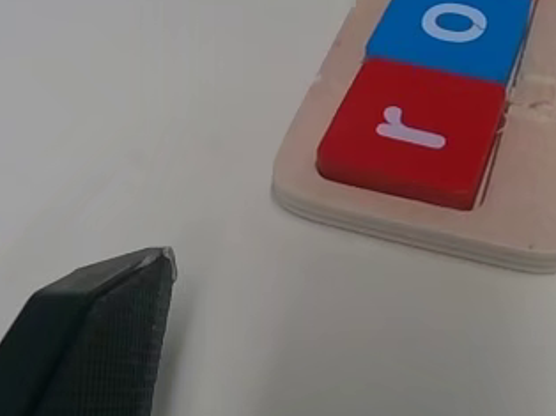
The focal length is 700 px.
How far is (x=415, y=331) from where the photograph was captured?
119 millimetres

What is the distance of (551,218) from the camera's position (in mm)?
116

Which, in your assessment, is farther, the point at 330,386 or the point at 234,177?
the point at 234,177

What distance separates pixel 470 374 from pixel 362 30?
78 mm

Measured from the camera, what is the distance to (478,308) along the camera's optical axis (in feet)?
0.392

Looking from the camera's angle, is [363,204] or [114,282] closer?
[114,282]

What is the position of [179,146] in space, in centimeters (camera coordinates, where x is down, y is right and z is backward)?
(-1.3, -2.0, -15.0)

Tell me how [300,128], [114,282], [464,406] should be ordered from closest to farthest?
1. [114,282]
2. [464,406]
3. [300,128]

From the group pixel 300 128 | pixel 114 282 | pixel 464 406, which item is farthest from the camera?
pixel 300 128

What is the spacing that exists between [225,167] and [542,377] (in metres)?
0.074

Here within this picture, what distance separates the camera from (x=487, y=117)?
4.94 inches

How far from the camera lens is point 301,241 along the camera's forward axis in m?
0.132

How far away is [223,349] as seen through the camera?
0.398 ft

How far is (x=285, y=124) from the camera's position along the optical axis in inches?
5.91

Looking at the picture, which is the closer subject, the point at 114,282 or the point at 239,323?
the point at 114,282

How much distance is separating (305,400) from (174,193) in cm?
5.1

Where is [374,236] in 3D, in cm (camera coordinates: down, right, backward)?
(0.5, 1.8, -12.8)

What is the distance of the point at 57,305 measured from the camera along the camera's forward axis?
7.9 centimetres

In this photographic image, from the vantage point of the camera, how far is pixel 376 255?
0.128m

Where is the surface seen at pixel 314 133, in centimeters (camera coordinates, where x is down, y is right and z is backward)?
(-1.4, 0.7, -13.5)

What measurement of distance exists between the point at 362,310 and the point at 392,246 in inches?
0.54

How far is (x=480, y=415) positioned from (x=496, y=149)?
1.91 inches
